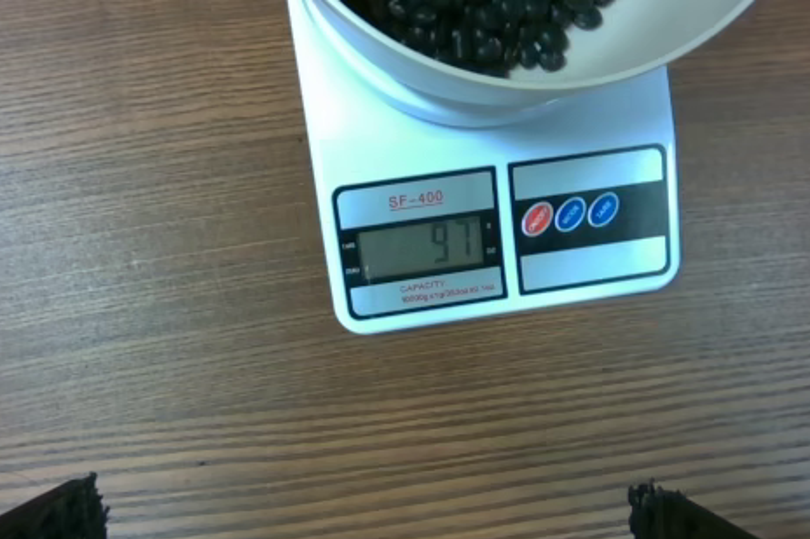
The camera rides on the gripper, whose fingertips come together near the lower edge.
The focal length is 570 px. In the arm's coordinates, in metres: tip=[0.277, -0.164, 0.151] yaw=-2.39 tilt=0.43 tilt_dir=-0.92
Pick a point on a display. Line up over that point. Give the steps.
Display: at (439, 245)
Spot straight below the gripper: (361, 378)
Gap right in the picture ≈ 0.032 m
Gap up in the picture ≈ 0.059 m
Picture right, in the arm's axes = (cos(yaw), sin(yaw)) = (cos(-2.39), sin(-2.39)) = (-0.731, -0.683)
Picture up, in the arm's axes = (-sin(yaw), cos(yaw)) = (0.683, -0.731)
Move = gap right × picture right + gap up × picture up = 0.032 × (-0.731, -0.683) + 0.059 × (0.683, -0.731) = (0.017, -0.065) m
Target = tip + move = (0.277, -0.164) + (0.017, -0.065) = (0.294, -0.229) m
Length of the move = √(0.017² + (-0.065)²) = 0.067 m
Lined up to begin with (within 0.02 m)? 0.067 ≥ 0.02, so no
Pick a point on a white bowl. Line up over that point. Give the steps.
White bowl: at (655, 28)
Spot straight below the gripper: (361, 378)
Gap right in the picture ≈ 0.096 m
Gap up in the picture ≈ 0.128 m
Picture right, in the arm's axes = (cos(yaw), sin(yaw)) = (cos(-2.39), sin(-2.39)) = (-0.731, -0.683)
Picture up, in the arm's axes = (-sin(yaw), cos(yaw)) = (0.683, -0.731)
Move = gap right × picture right + gap up × picture up = 0.096 × (-0.731, -0.683) + 0.128 × (0.683, -0.731) = (0.017, -0.159) m
Target = tip + move = (0.277, -0.164) + (0.017, -0.159) = (0.294, -0.323) m
Length of the move = √(0.017² + (-0.159)²) = 0.160 m
Lined up to begin with (within 0.02 m)? 0.160 ≥ 0.02, so no
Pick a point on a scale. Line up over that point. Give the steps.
Scale: at (501, 210)
Spot straight below the gripper: (361, 378)
Gap right in the picture ≈ 0.058 m
Gap up in the picture ≈ 0.074 m
Picture right, in the arm's axes = (cos(yaw), sin(yaw)) = (cos(-2.39), sin(-2.39)) = (-0.731, -0.683)
Picture up, in the arm's axes = (-sin(yaw), cos(yaw)) = (0.683, -0.731)
Move = gap right × picture right + gap up × picture up = 0.058 × (-0.731, -0.683) + 0.074 × (0.683, -0.731) = (0.008, -0.094) m
Target = tip + move = (0.277, -0.164) + (0.008, -0.094) = (0.285, -0.258) m
Length of the move = √(0.008² + (-0.094)²) = 0.094 m
Lined up to begin with (within 0.02 m)? 0.094 ≥ 0.02, so no
